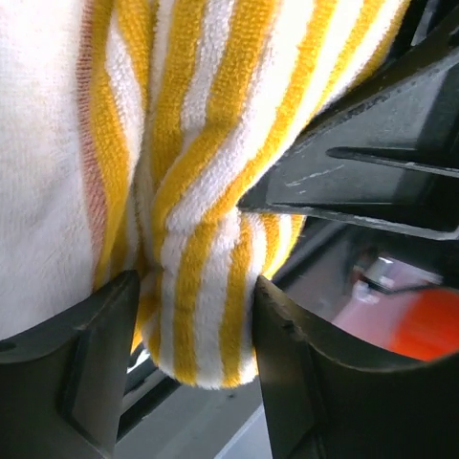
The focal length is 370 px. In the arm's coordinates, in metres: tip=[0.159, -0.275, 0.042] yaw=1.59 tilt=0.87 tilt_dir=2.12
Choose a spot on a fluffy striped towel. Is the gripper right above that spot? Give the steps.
Fluffy striped towel: pixel (78, 141)
Spot straight below the gripper: (191, 281)
Offset right in the picture ~ -0.036 m
Offset up in the picture ~ 0.060 m
Picture right, in the arm's axes = (cos(yaw), sin(yaw)) = (cos(1.59), sin(1.59)) = (-0.019, 1.000)
Picture up, in the arm's axes = (-sin(yaw), cos(yaw)) = (-1.000, -0.019)
Move = offset right * picture right + offset up * picture up = -0.036 * (-0.019, 1.000) + 0.060 * (-1.000, -0.019) = (-0.059, -0.037) m
New position = tip + move = (0.159, -0.275) + (-0.059, -0.037) = (0.100, -0.312) m
Distance to move = sqrt((-0.059)**2 + (-0.037)**2) = 0.070 m
Lined up (within 0.02 m)? 0.070 >= 0.02, so no
